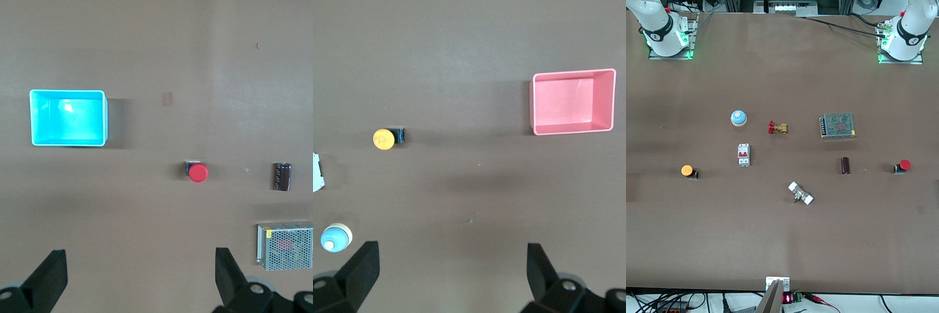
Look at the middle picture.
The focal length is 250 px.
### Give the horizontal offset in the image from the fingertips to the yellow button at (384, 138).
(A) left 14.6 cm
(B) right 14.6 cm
A

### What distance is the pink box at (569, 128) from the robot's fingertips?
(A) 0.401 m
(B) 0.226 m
A

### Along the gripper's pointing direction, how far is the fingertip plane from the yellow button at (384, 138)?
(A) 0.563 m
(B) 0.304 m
B

